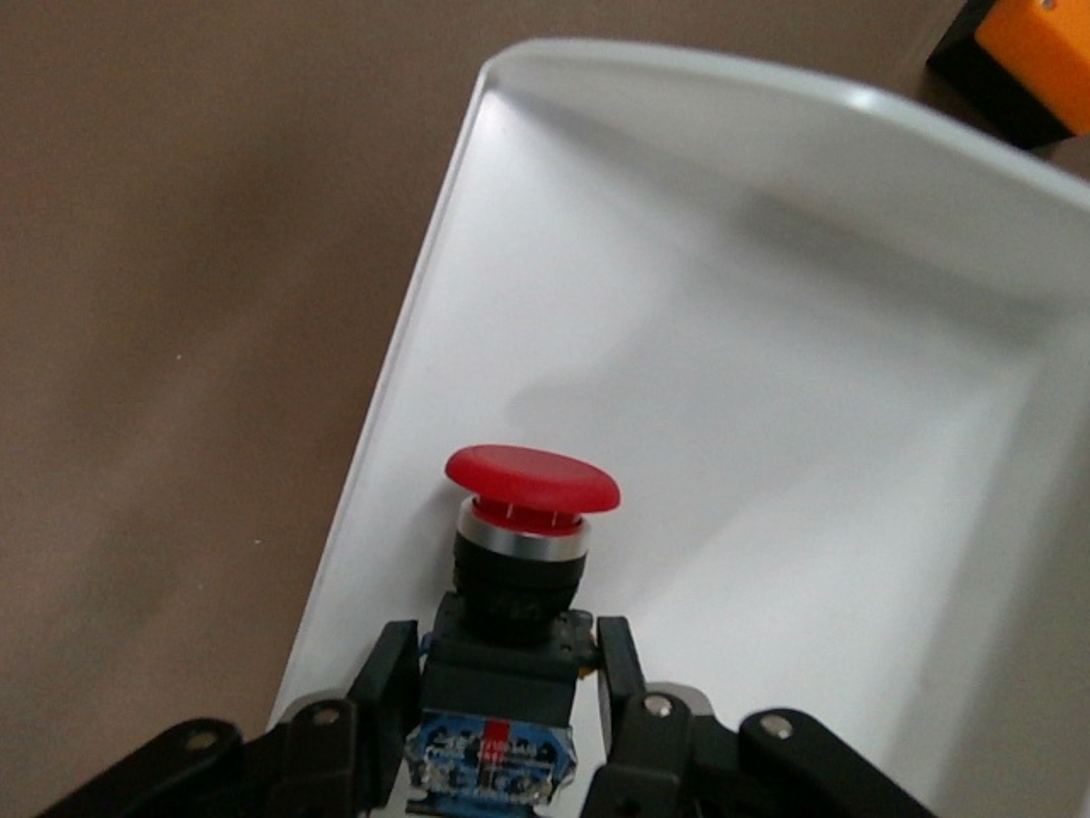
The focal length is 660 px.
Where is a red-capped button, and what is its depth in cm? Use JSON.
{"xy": [532, 489], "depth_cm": 14.3}
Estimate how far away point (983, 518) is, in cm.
20.5
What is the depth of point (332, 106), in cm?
30.2
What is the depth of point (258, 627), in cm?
32.9
